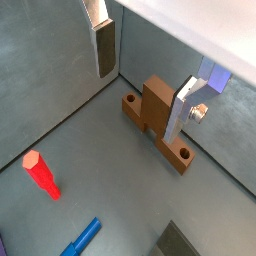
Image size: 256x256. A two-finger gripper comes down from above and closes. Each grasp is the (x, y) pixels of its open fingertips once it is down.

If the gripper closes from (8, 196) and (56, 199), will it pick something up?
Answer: No

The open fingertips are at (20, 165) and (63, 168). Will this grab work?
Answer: Yes

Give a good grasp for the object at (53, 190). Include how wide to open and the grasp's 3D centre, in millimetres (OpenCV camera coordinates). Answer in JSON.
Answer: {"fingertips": [[26, 187], [52, 159]], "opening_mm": 45, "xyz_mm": [-127, 49, 233]}

